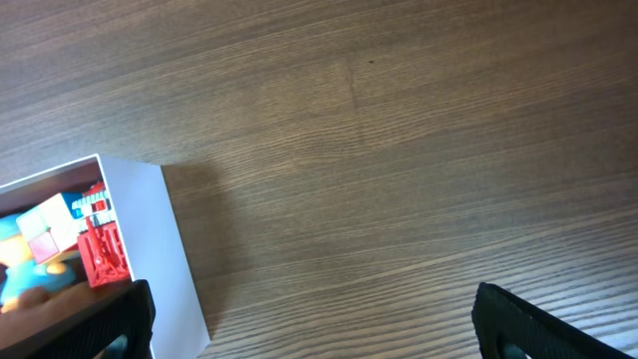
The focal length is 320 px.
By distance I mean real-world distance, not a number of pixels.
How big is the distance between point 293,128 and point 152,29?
0.194 metres

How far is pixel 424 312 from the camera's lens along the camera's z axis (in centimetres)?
31.4

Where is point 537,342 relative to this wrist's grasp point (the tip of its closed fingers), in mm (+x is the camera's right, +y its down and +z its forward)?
(48, 0, -26)

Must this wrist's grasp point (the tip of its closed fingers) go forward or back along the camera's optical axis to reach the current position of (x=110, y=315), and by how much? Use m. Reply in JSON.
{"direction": "back", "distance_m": 0.020}

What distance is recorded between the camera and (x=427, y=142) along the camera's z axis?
32.5 centimetres

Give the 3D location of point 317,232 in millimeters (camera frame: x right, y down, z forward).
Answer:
(2, 55, 326)

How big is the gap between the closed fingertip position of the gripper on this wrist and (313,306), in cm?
24.4

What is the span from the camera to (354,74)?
335 millimetres

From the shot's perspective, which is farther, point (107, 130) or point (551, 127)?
point (107, 130)

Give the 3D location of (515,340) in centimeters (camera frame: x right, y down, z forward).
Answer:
(4.8, 3.9, 7.6)

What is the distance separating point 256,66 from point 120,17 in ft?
0.549

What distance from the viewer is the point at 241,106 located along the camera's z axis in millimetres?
340

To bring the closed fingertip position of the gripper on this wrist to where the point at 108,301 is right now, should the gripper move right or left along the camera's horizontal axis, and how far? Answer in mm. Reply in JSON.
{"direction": "left", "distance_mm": 49}

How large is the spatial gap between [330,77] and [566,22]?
0.803 feet

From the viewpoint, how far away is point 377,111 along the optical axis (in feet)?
1.084

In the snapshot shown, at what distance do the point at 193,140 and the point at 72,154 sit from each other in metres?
0.138

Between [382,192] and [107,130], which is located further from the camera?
[107,130]

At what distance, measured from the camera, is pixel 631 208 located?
1.009 feet

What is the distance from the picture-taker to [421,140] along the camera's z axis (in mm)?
325

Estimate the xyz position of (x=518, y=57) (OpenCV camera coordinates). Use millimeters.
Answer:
(206, -123, 325)

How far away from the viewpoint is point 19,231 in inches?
11.63

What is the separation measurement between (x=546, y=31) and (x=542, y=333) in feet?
1.202

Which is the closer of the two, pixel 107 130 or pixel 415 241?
pixel 415 241

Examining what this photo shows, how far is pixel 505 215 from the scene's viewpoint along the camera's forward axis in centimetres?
31.5

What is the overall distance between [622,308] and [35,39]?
66.9cm
